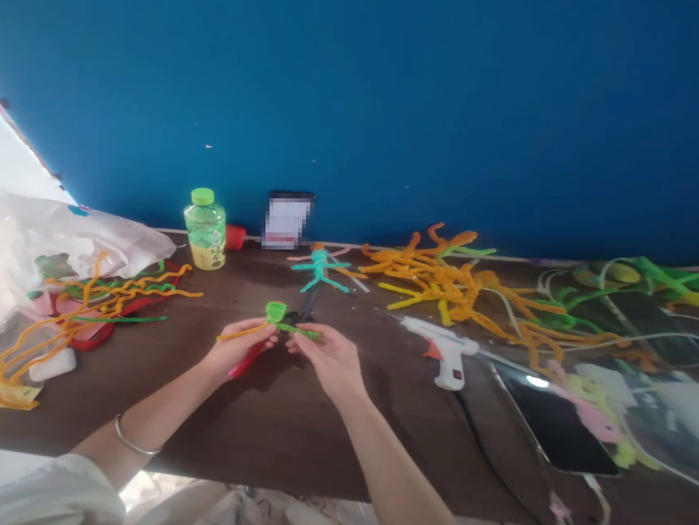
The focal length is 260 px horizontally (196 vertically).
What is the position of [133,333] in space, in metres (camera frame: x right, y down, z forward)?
(-0.317, 0.152, 0.313)

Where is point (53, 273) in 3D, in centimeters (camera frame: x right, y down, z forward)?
(-46.0, 2.5, 27.5)

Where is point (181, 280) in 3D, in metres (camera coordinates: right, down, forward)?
(-0.289, 0.044, 0.404)

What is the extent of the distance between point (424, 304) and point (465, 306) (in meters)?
0.054

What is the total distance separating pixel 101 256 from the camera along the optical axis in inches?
12.30

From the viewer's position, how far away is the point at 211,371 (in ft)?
0.918

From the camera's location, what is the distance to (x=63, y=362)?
0.234 m

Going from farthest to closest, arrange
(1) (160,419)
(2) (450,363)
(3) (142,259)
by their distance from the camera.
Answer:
1. (2) (450,363)
2. (3) (142,259)
3. (1) (160,419)

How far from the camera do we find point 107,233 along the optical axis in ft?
1.004

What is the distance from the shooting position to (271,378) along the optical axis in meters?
0.355

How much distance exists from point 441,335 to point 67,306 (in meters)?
0.614

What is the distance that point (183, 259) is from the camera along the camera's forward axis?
42.6cm

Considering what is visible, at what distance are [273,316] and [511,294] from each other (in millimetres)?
449

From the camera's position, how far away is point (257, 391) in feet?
1.124

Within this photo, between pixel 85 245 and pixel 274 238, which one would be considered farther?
pixel 274 238

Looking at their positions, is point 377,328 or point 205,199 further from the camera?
point 377,328

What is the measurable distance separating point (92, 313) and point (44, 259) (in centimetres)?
15.0

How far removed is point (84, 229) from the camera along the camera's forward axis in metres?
0.276

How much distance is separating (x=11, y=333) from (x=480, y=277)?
0.836m

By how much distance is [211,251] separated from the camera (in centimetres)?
38.3

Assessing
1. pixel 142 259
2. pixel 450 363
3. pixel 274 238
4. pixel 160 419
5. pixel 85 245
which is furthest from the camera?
pixel 274 238

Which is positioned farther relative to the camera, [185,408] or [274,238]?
[274,238]

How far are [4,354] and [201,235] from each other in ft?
1.091
